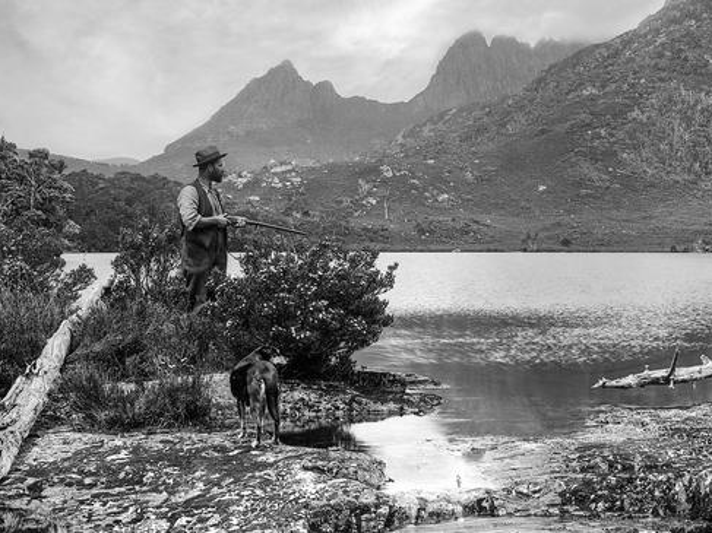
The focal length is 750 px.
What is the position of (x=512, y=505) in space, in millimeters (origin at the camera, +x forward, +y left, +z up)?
(8504, -1776, -2721)

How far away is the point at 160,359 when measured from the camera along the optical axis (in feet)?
46.4

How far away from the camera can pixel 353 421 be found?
46.4 feet

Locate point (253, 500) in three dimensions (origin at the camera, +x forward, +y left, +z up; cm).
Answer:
(782, 106, -242)

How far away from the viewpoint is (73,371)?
38.9 ft

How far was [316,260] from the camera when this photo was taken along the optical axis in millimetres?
17012

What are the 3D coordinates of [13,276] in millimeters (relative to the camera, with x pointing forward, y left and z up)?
(18324, 8219, -247)

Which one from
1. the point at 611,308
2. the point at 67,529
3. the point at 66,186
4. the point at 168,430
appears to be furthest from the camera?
the point at 66,186

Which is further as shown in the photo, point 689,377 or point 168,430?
point 689,377

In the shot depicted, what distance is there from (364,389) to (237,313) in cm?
337

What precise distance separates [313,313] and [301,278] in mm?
1033

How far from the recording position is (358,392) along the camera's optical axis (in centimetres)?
1622

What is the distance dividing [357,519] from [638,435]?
6.22 meters

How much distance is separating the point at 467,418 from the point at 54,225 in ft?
145

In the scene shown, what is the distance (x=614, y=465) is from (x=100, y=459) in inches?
253

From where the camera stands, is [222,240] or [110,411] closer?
[110,411]

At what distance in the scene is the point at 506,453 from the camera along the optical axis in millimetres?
11476

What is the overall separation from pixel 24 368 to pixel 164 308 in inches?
149

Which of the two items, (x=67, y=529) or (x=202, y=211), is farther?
(x=202, y=211)

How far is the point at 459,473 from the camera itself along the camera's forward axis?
34.1 ft

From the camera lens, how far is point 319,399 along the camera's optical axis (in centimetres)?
1486

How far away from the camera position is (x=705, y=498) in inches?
322

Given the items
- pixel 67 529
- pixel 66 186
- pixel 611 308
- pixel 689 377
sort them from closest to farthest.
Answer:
pixel 67 529 < pixel 689 377 < pixel 611 308 < pixel 66 186
